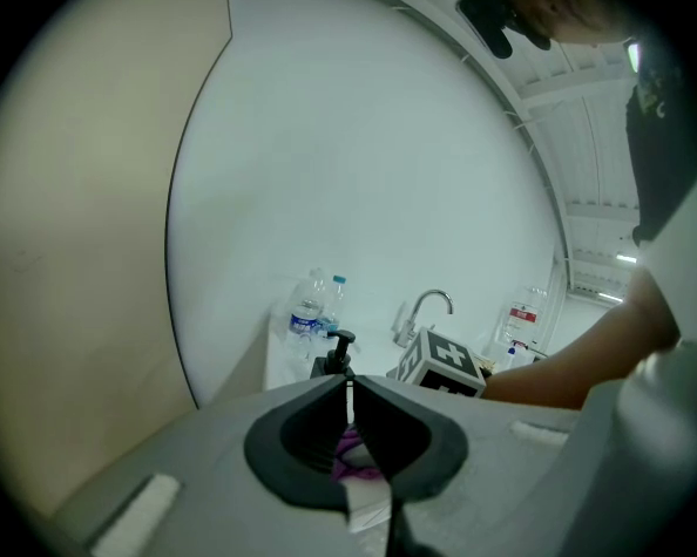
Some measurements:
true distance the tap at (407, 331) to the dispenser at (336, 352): 17.6 inches
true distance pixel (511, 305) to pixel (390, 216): 49.9 inches
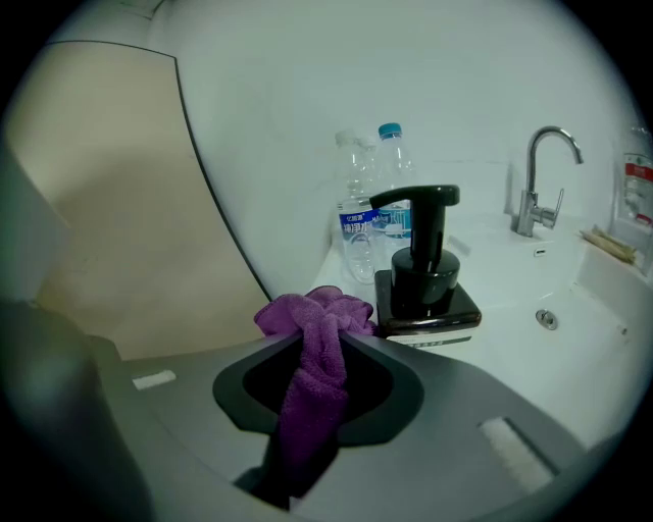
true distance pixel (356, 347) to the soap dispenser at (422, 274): 2.2 inches
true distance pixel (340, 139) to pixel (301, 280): 15.8 inches
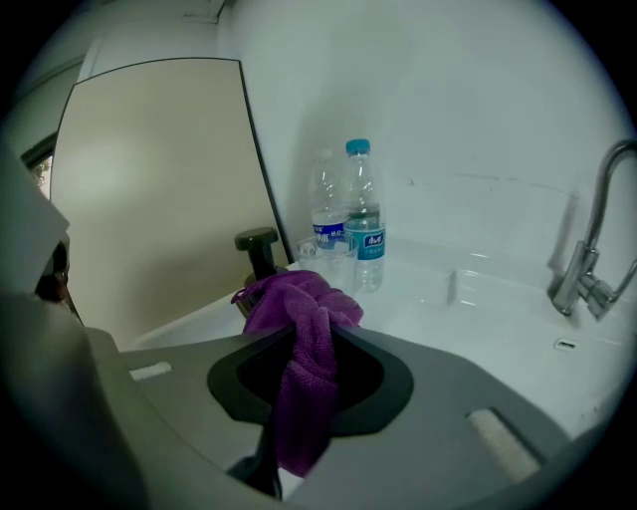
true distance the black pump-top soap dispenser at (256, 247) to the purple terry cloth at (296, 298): 2.1 inches
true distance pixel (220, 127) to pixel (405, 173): 28.2 inches
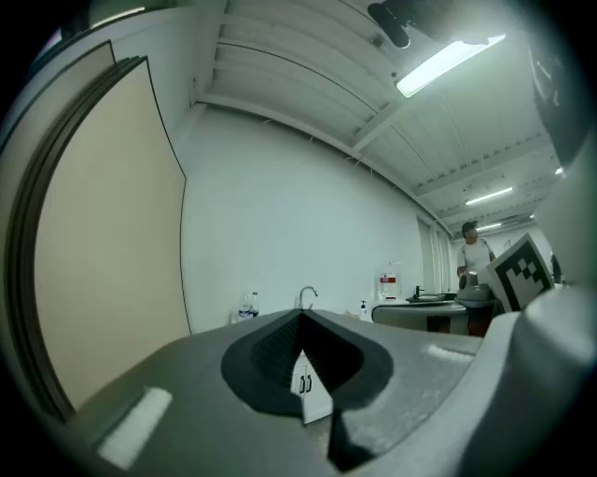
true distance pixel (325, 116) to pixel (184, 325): 95.8 inches
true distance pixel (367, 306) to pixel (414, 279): 57.4 inches
